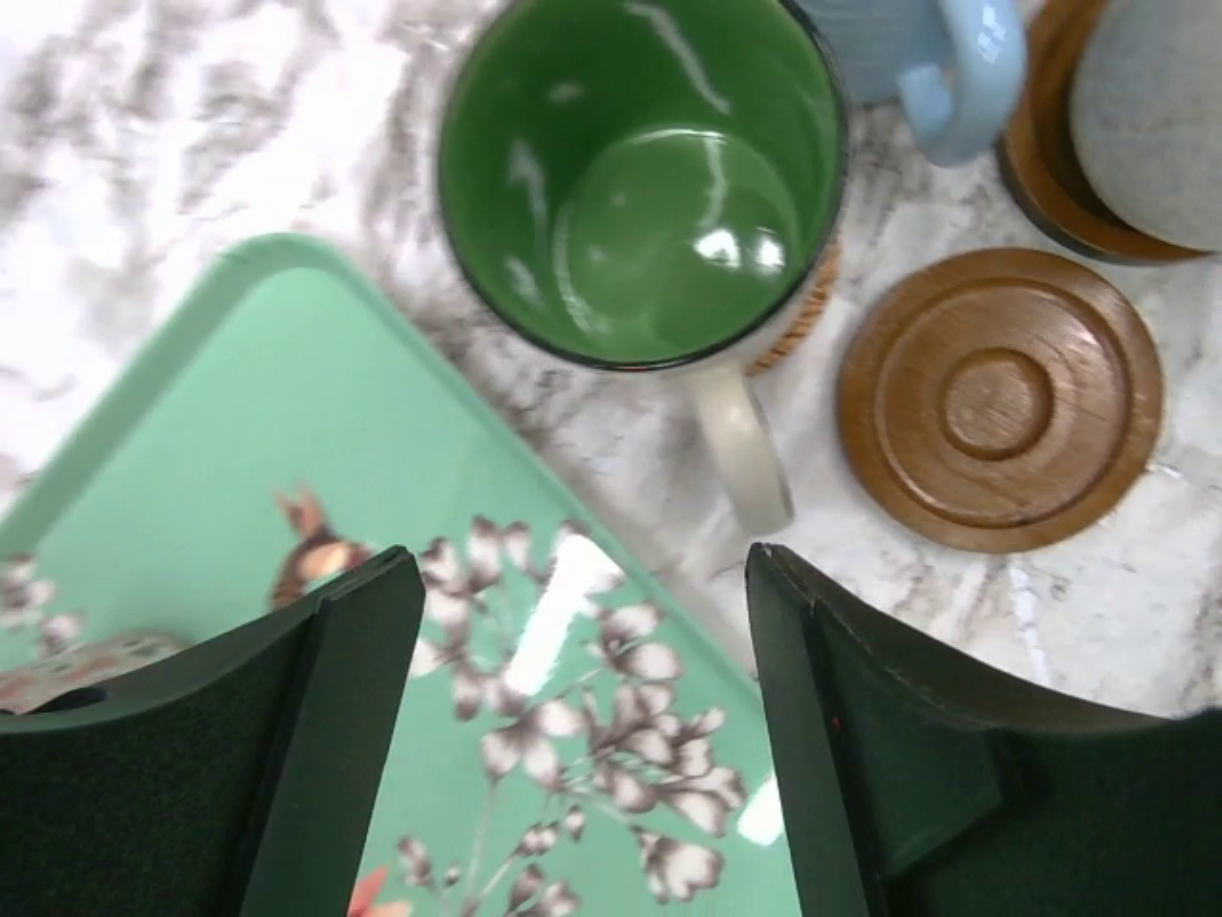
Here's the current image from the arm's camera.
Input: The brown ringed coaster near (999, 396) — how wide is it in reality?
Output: About 10.9 cm
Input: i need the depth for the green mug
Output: About 24.5 cm
